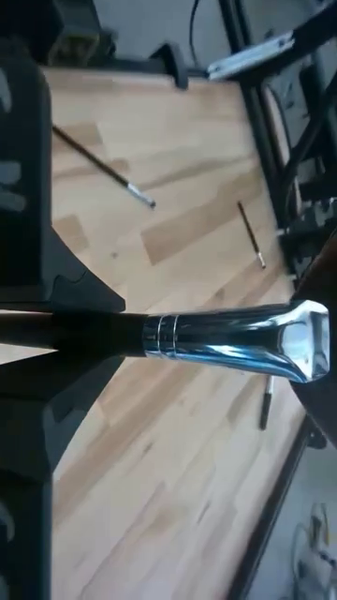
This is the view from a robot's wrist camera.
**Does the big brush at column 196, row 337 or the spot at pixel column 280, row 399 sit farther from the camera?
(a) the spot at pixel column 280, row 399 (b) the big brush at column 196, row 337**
(a) the spot at pixel column 280, row 399

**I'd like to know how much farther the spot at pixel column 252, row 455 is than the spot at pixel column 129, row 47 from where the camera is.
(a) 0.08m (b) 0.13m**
(b) 0.13m

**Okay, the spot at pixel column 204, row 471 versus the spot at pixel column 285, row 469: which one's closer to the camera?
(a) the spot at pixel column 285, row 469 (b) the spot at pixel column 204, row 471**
(b) the spot at pixel column 204, row 471

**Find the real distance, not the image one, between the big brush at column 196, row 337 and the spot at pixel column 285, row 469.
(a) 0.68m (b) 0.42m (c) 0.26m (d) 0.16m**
(a) 0.68m

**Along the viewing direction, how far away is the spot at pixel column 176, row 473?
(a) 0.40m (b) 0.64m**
(a) 0.40m

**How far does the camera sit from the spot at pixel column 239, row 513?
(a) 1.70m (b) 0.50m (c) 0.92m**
(b) 0.50m

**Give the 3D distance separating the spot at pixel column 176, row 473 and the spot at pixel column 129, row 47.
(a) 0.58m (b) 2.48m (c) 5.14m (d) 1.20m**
(a) 0.58m

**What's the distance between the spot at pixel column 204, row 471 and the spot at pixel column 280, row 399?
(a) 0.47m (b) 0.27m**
(b) 0.27m

